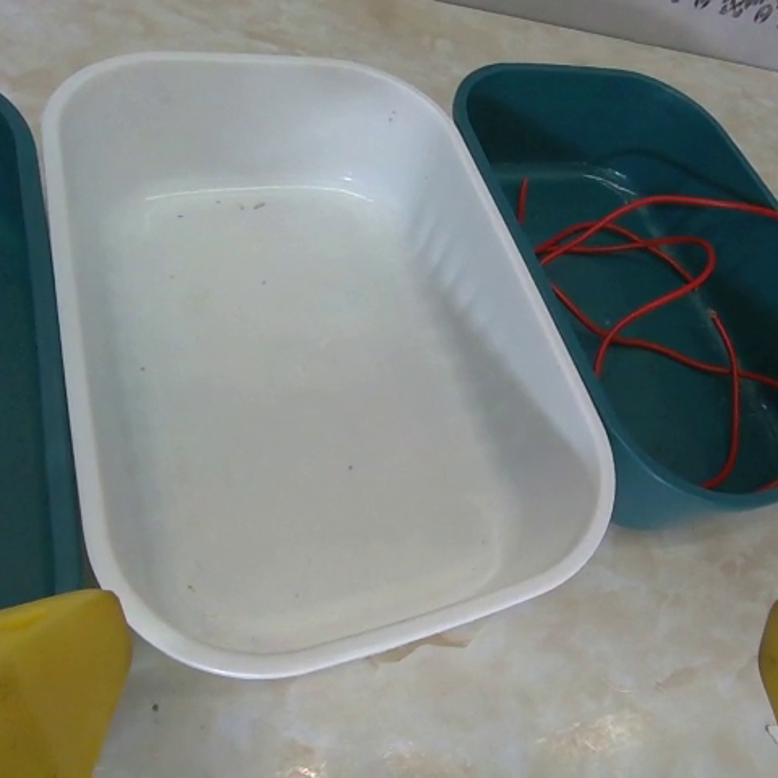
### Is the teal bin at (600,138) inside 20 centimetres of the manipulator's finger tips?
No.

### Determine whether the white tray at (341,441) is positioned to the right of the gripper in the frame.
No.

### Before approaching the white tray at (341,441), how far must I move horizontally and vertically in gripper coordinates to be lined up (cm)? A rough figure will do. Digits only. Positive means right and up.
-4, -6

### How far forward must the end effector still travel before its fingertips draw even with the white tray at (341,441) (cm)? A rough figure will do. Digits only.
16

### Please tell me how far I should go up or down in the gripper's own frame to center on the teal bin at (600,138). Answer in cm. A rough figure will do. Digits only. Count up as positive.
4

